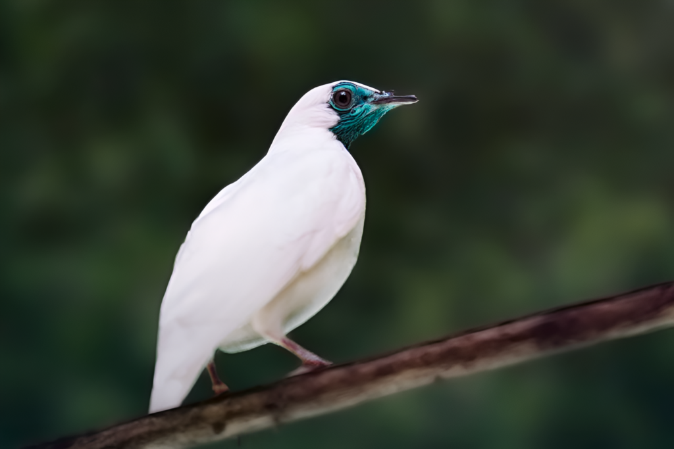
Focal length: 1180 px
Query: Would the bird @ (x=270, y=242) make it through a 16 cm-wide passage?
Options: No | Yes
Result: Yes
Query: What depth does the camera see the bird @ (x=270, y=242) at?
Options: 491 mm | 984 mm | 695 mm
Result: 695 mm
